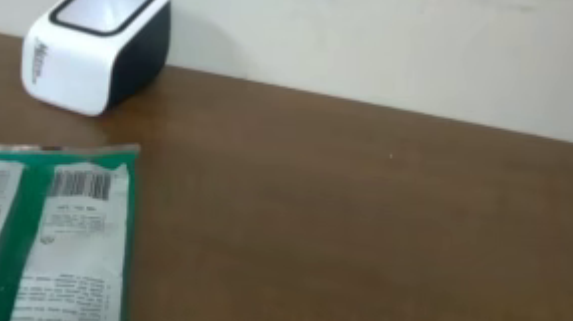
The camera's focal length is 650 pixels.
1. Which is the more faraway one, the spot at (266, 49) or the spot at (364, 211)?
spot at (266, 49)
2. By what amount is the spot at (513, 187) deeper than the spot at (157, 257)? In mm, please.
129
3. What's the spatial distance between the spot at (196, 197) and the spot at (561, 169)? In mm, please.
313
